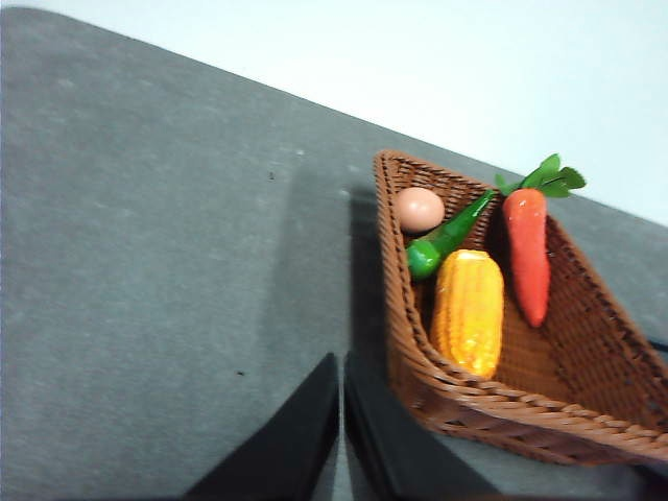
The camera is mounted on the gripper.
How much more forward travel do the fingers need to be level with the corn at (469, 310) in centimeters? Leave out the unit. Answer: 16.2
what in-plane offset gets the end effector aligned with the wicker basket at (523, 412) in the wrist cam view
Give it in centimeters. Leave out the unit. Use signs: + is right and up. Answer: [8.5, -8.1]
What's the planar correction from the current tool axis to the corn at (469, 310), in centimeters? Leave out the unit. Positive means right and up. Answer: [7.9, -6.9]
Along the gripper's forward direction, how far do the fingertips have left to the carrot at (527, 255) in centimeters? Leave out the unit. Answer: 29.0
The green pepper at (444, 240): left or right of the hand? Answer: right
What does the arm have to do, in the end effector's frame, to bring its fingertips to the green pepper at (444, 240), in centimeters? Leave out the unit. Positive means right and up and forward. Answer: [8.5, -6.1, 27.5]
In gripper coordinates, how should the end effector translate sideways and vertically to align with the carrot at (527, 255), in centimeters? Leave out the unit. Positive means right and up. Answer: [16.4, -8.0]
